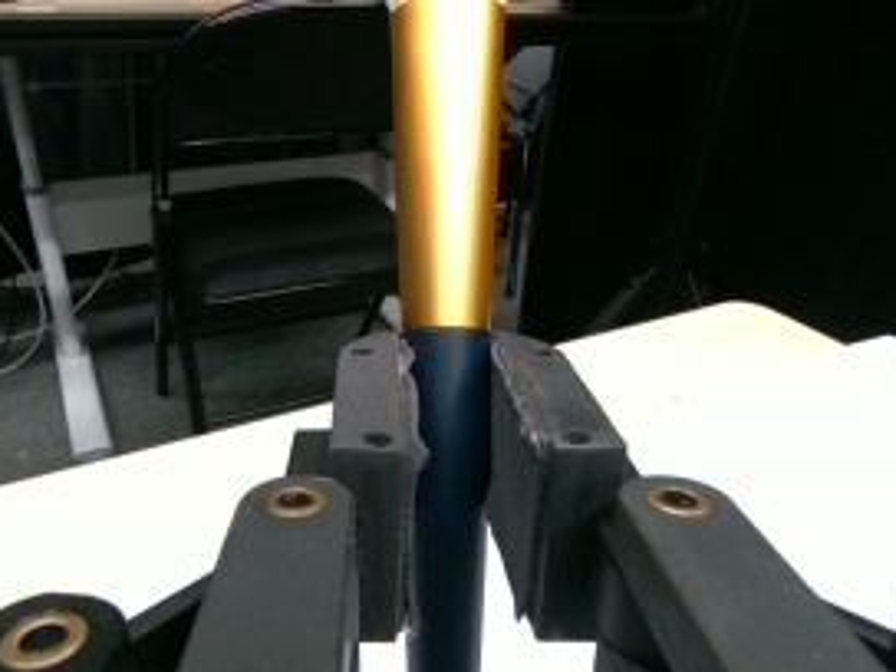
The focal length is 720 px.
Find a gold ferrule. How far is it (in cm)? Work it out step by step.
Pixel: (462, 169)
Edges: (396, 164), (495, 164)
Size in the image = 495 - 396 = 99 px
Physical size ≈ 1.2 cm
Distance from the camera = focal length × physical size / size in the image = 720 × 1.2 / 99 = 8.7 cm
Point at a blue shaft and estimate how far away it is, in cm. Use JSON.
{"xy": [449, 350], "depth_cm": 9.2}
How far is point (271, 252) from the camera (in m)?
1.033
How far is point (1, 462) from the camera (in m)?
1.278
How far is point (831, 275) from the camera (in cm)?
101.8
